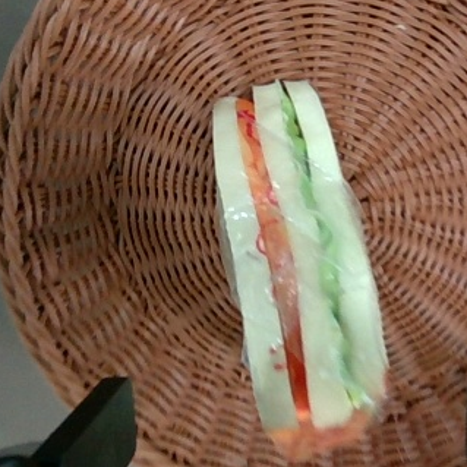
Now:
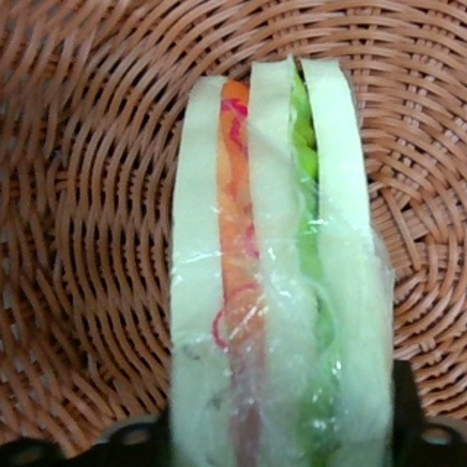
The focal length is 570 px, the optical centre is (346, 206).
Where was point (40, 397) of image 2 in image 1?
[119, 328]
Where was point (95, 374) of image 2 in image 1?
[154, 313]
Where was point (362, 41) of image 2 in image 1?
[310, 68]
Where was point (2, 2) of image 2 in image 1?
[75, 70]
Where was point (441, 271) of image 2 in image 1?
[380, 220]
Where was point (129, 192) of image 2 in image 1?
[165, 185]
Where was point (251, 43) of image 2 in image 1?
[236, 76]
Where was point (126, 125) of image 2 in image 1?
[159, 140]
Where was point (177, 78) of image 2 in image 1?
[190, 105]
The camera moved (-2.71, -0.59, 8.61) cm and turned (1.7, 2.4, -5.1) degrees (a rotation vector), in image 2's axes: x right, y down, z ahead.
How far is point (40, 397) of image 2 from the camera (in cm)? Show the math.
In image 1: (119, 328)
Lens distortion: small
Without the rotation = (119, 328) rotated by (-1.7, -2.4, 5.1) degrees = (78, 326)
Shift in y = 326 - 397 = -71 px
Pixels from centre = 326 - 206 = 120 px
Depth = (focal length * move down - pixels from centre * move ahead) / shift = (570 * (-0.59) - 120 * 8.61) / (-71) = (-336.3 - 1033.2) / (-71) = -1369.5 / (-71) = 19.3 cm
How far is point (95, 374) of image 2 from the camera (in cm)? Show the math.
In image 1: (154, 313)
Lens distortion: small
Without the rotation = (154, 313) rotated by (-1.7, -2.4, 5.1) degrees = (116, 313)
Shift in y = 313 - 374 = -61 px
Pixels from centre = 313 - 206 = 107 px
Depth = (focal length * move down - pixels from centre * move ahead) / shift = (570 * (-0.59) - 107 * 8.61) / (-61) = (-336.3 - 921.27) / (-61) = -1257.57 / (-61) = 20.6 cm
